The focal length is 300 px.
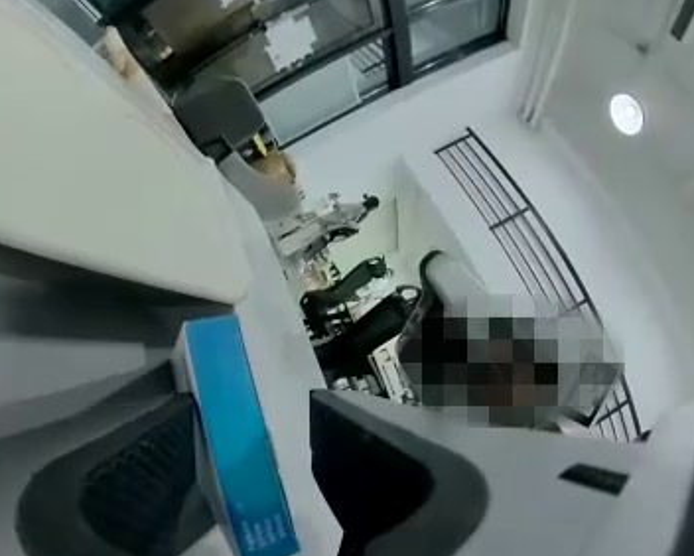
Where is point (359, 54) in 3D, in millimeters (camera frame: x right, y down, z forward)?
(292, -2546, 2974)

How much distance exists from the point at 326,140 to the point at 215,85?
262.0 cm

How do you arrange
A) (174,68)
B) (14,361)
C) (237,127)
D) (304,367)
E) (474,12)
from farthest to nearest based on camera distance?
(474,12)
(174,68)
(237,127)
(304,367)
(14,361)

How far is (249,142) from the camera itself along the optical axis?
2998 mm

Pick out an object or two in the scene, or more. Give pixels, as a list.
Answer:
- small blue package (227, 385)

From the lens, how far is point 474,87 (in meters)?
3.777

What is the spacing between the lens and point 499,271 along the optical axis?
13.440 feet

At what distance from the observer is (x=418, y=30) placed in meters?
3.005

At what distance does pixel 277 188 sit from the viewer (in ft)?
4.031

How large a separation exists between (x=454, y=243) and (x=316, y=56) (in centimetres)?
310.2

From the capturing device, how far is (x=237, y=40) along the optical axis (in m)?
2.128

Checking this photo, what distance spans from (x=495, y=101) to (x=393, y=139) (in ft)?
6.208

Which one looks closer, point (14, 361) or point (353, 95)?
point (14, 361)

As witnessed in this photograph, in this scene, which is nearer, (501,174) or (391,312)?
(391,312)

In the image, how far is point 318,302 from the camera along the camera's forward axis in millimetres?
2437

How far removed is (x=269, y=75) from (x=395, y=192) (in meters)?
3.316

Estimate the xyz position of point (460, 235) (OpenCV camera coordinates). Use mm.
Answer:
(1612, -571, 4277)

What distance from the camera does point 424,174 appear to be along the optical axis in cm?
455.1
